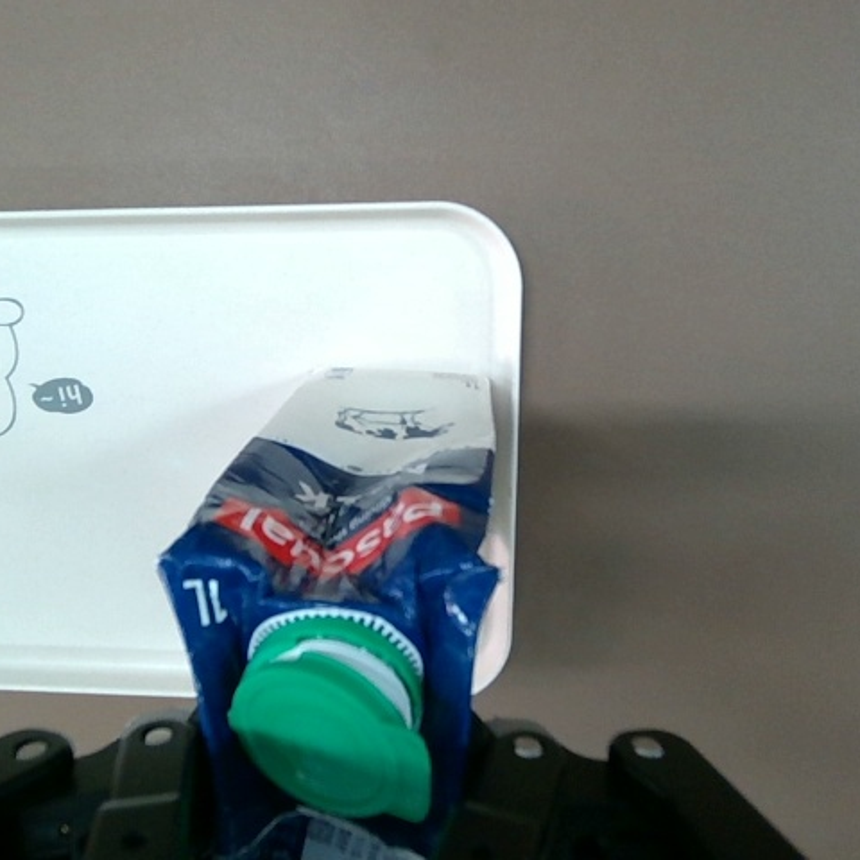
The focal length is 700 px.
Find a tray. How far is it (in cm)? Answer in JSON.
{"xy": [29, 452], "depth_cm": 32.2}
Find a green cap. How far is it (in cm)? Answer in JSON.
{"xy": [328, 697], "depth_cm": 10.1}
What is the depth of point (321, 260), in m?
0.291
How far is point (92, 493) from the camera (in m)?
0.323
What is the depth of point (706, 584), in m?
0.311
